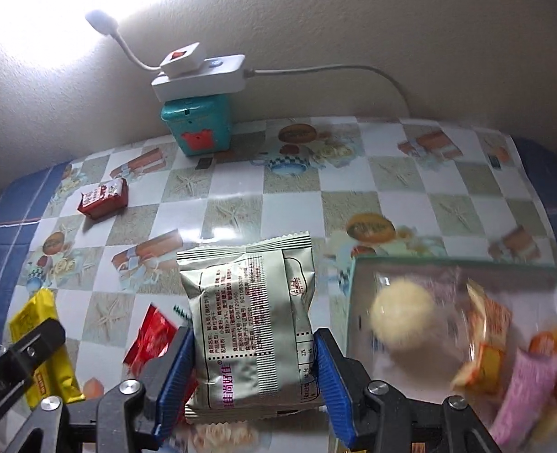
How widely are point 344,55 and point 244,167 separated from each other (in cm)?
20.5

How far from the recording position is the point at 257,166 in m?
0.347

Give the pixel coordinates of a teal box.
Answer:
[196,127]

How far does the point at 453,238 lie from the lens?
265 millimetres

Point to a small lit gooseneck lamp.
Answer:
[100, 23]

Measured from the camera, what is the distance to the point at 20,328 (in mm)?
117

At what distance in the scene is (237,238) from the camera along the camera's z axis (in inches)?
11.36

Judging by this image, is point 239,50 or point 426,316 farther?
point 239,50

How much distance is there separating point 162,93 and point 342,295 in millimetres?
306

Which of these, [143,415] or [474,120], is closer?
[143,415]

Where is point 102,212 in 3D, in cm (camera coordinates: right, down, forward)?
(-23.5, -2.5, 32.5)

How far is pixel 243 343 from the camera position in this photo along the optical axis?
0.101m

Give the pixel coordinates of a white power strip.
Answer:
(200, 77)

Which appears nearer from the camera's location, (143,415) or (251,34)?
(143,415)

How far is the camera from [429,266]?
0.222 meters

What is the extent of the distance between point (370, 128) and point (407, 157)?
0.221 ft

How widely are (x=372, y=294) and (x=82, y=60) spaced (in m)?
0.472

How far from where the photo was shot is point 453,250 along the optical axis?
10.13 inches

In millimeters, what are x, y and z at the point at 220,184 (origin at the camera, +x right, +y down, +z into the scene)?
(-70, -52, 336)

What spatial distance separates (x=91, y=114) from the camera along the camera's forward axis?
1.191 feet
